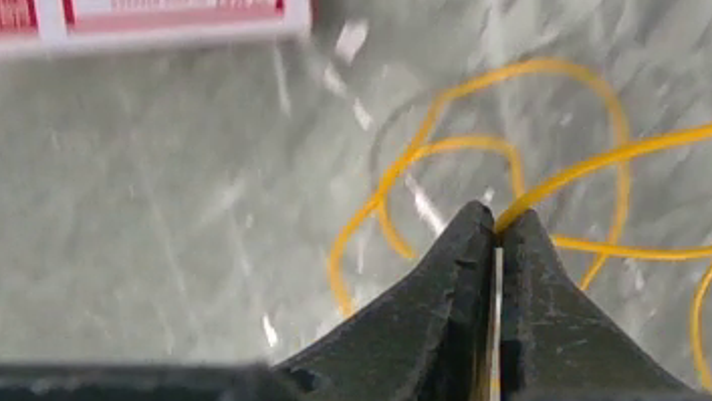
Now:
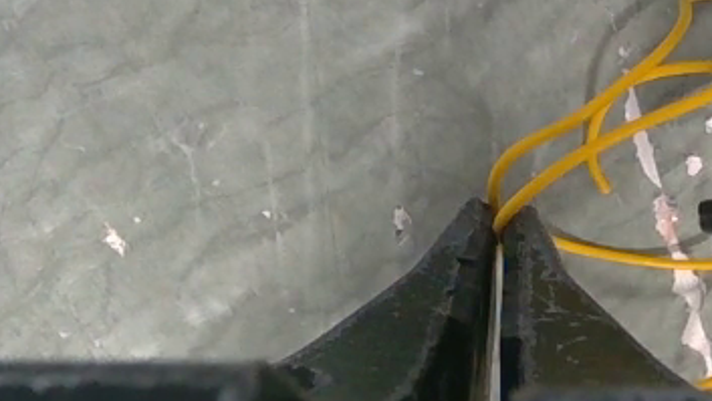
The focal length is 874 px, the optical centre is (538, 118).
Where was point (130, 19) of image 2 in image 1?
[33, 242]
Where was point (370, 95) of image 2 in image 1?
[219, 246]
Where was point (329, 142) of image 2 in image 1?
[199, 286]
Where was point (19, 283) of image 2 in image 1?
out of view
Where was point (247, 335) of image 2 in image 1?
out of view
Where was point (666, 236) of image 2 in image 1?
hidden
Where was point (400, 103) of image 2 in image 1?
[243, 245]
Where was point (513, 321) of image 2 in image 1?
on the gripper
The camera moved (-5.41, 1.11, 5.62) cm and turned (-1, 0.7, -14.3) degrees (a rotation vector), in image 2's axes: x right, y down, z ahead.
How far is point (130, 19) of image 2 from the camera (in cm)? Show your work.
Match in image 1: (33, 242)
Lens distortion: small
Corrected for the turn = (33, 242) rotated by (1, -0.7, 14.3) degrees = (6, 97)
Shift in x = 6 - 130 = -124 px
Pixels from centre = 6 - 538 = -532 px
Depth = (focal length · move right - pixels from centre · move ahead) / shift = (874 · (-5.41) - (-532) · 5.62) / (-124) = (-4728.34 - (-2989.84)) / (-124) = -1738.5 / (-124) = 14.0 cm
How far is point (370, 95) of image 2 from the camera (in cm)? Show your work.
Match in image 1: (219, 246)
Lens distortion: small
Corrected for the turn = (219, 246) rotated by (1, -0.7, 14.3) degrees = (188, 147)
Shift in x = 188 - 370 = -182 px
Pixels from centre = 188 - 538 = -350 px
Depth = (focal length · move right - pixels from centre · move ahead) / shift = (874 · (-5.41) - (-350) · 5.62) / (-182) = (-4728.34 - (-1967)) / (-182) = -2761.34 / (-182) = 15.2 cm
